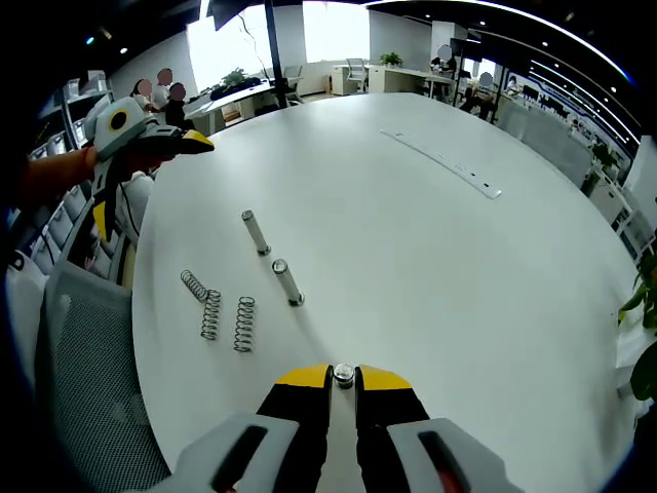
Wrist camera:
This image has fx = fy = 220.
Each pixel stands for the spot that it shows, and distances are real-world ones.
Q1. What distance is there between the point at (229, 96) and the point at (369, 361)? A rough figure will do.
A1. 118cm.

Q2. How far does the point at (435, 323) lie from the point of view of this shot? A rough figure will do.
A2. 19cm.

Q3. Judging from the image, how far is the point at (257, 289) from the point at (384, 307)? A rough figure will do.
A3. 13cm.

